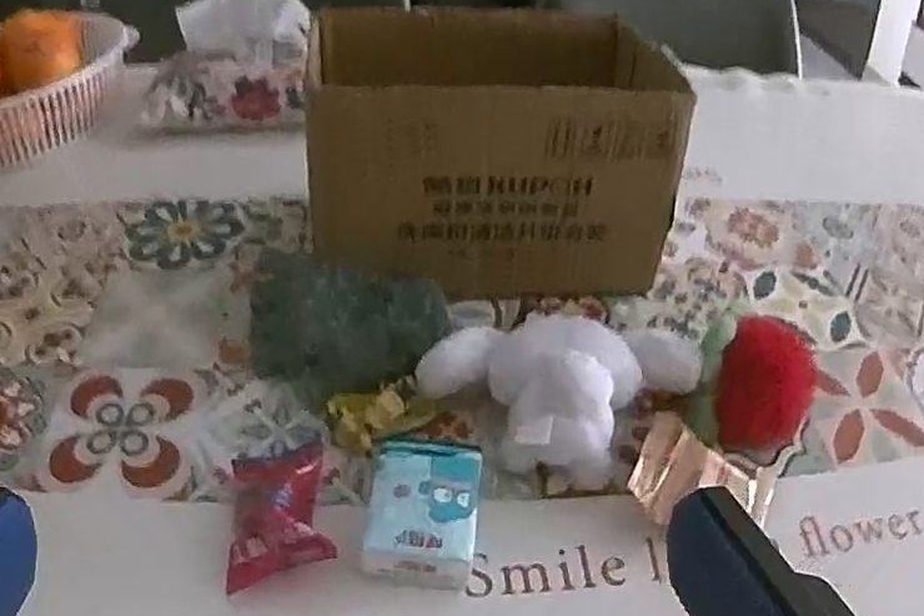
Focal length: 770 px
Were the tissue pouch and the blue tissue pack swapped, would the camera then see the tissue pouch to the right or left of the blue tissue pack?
right

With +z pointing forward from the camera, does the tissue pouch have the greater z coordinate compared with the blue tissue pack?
yes

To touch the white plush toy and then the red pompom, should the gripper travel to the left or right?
right

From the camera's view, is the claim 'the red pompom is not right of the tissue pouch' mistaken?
yes

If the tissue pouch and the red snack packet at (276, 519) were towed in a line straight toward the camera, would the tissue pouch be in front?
no

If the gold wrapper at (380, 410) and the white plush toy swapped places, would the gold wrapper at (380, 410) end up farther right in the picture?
yes

